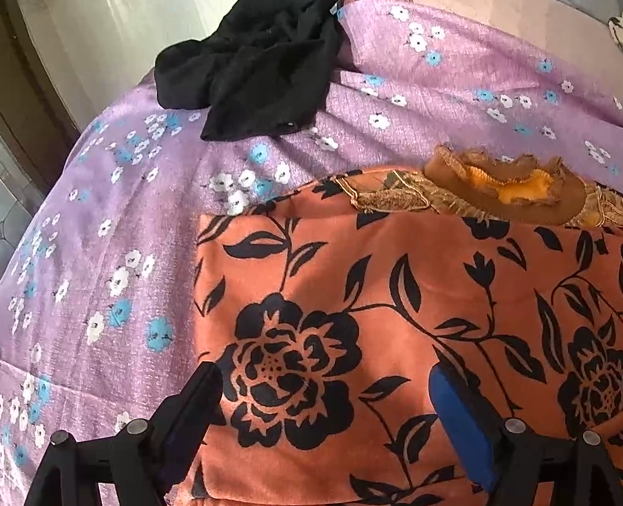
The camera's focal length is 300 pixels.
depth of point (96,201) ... 11.4 inches
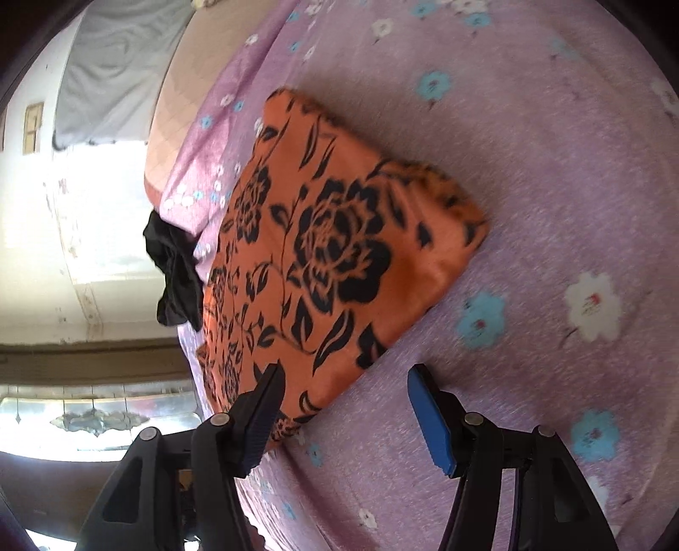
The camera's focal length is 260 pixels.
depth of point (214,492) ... 1.7 inches
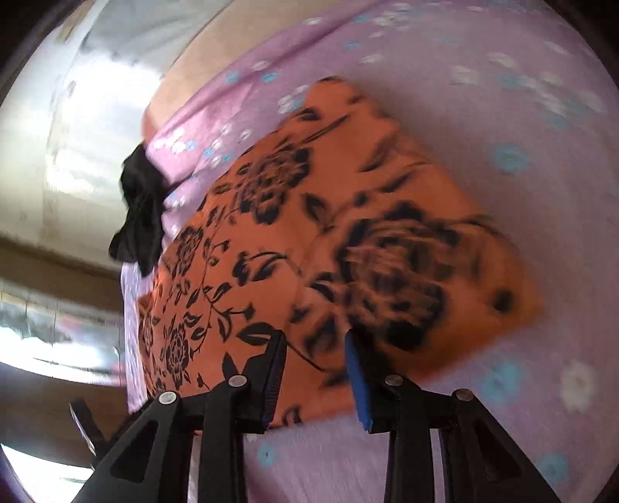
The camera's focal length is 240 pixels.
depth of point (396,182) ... 4.3 inches
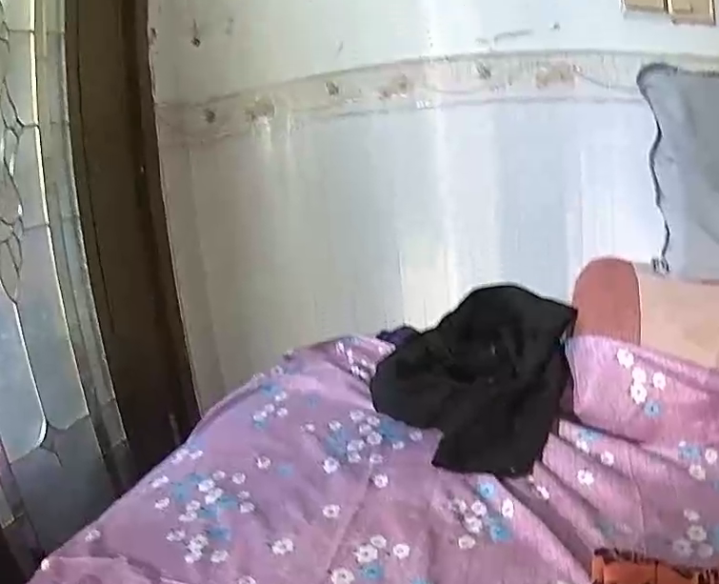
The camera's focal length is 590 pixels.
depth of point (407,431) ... 30.1 inches
